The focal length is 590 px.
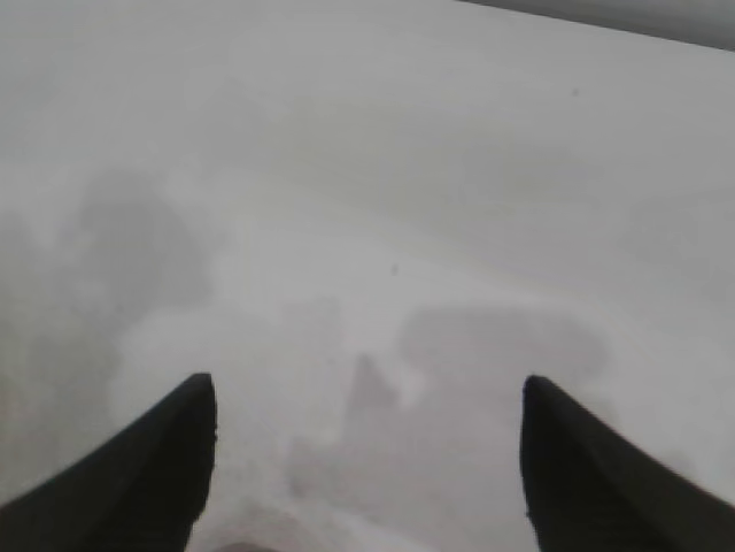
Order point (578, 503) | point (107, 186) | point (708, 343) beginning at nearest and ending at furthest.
point (578, 503), point (708, 343), point (107, 186)

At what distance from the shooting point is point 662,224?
0.826ft

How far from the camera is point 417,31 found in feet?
0.984

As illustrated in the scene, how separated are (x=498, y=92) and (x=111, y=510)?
25.3 centimetres

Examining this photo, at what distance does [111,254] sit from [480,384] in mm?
193

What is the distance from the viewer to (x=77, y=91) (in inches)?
13.13

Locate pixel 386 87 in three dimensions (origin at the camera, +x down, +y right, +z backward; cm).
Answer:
(-8.8, 0.8, -29.5)

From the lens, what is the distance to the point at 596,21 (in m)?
0.301

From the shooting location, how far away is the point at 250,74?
1.028 feet

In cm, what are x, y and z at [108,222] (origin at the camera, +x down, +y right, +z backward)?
(-2.1, -13.6, -30.7)

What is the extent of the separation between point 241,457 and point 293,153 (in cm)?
14.6

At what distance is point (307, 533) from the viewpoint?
0.248 metres

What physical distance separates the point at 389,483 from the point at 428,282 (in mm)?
87

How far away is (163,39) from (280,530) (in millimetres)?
262

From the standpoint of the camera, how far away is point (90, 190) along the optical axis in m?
0.314

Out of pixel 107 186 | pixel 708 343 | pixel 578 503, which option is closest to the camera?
pixel 578 503

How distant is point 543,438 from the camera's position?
10.8 centimetres

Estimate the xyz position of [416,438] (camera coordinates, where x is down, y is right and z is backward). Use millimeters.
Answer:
(74, 19, -248)

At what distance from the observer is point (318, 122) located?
11.73 inches

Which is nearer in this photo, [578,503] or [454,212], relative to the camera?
[578,503]

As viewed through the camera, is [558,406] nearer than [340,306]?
Yes

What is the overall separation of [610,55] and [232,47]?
19.2 centimetres
